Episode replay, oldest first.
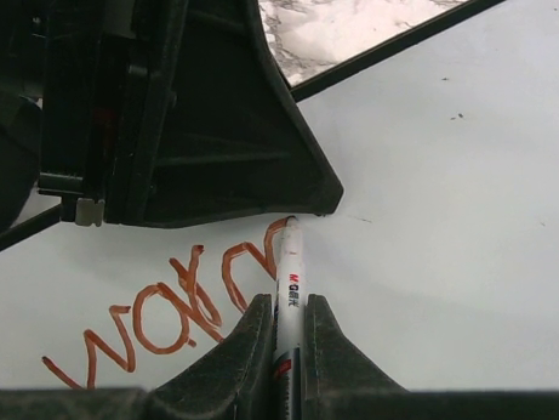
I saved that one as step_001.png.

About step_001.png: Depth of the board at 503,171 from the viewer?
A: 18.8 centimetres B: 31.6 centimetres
A
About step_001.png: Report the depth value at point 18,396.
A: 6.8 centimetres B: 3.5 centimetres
B
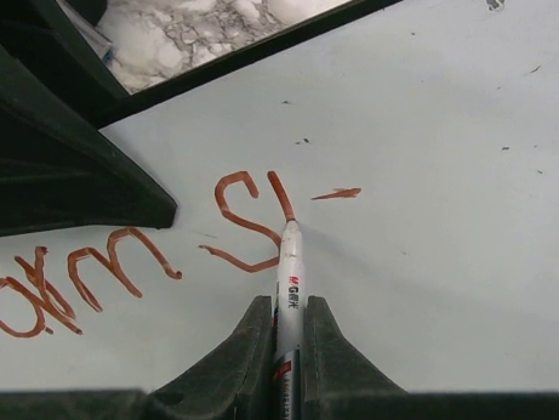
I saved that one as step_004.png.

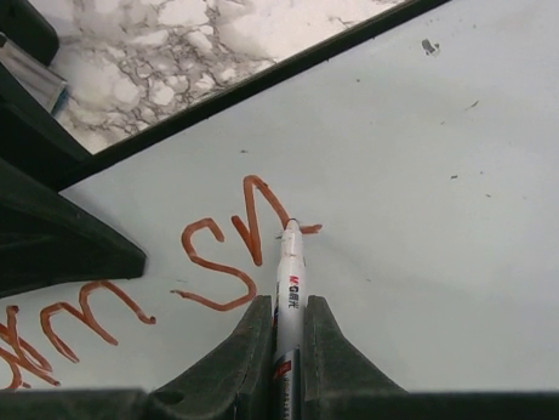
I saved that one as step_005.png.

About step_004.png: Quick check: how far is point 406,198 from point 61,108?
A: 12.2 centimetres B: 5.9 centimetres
A
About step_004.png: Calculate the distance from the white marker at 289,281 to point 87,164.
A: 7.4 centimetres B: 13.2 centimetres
A
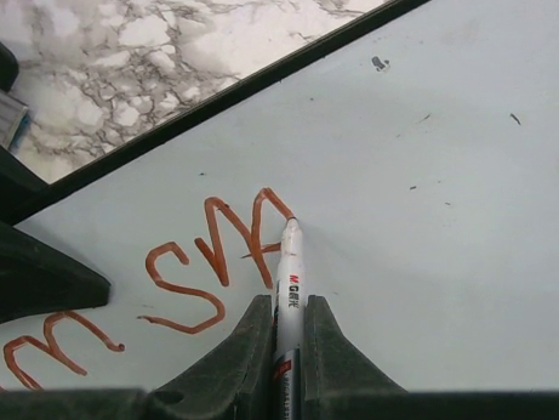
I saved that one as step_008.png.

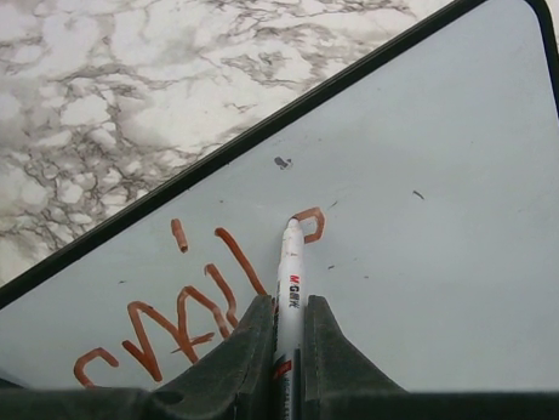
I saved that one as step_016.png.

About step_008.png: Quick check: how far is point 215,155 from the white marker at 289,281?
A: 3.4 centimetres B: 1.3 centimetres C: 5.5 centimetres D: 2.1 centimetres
C
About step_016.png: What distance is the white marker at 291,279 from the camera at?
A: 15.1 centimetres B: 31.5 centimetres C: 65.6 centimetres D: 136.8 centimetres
A
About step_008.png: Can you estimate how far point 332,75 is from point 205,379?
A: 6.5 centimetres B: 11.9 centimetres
B
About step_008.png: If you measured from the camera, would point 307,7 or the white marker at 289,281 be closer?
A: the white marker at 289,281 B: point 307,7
A
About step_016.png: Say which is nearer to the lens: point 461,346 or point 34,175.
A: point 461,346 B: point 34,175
A
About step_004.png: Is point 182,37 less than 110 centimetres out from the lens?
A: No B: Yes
B
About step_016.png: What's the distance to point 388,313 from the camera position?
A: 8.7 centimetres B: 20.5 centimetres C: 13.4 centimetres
B
